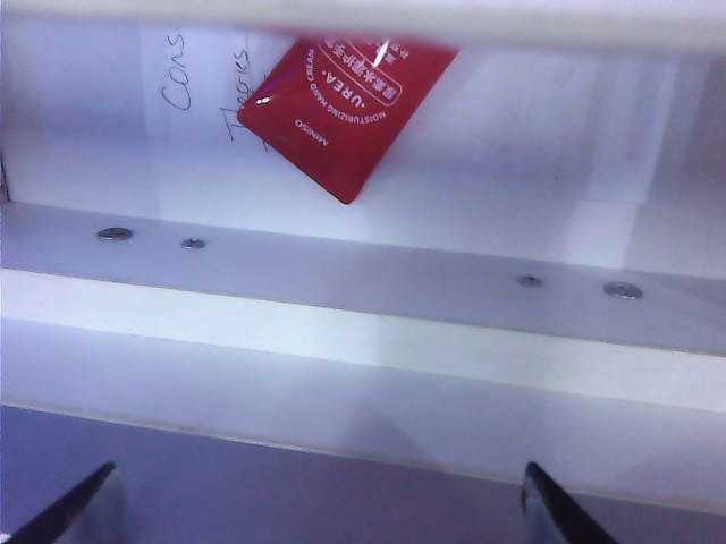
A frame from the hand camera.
(1) how far is it the spot at pixel column 530, row 515 to the spot at pixel column 74, row 492
Measure in millimeters. Reply in plain English.
Solution: My estimate is 73 millimetres.
(2) Is the spot at pixel column 244, row 341 nearer to the point the photo was taken from than the spot at pixel column 535, row 501? Answer yes or no.
Solution: No.
(3) Does the spot at pixel column 543, row 501 sit beyond the 60 millimetres mark from the camera? Answer yes or no.
Solution: Yes.
(4) Please report the distance between the lens and the spot at pixel column 74, row 492. Measure in millimeters. Reply in plain English.
Solution: About 82 millimetres from the camera.
(5) How far away does the spot at pixel column 64, row 517 sit from the point where this was shot (millimeters)? Reply in plain English.
Solution: Depth: 75 millimetres.
(6) Say how far the spot at pixel column 535, row 501 is from the spot at pixel column 89, row 496. Measure in millimeters. Reply in plain English.
Solution: Roughly 70 millimetres.
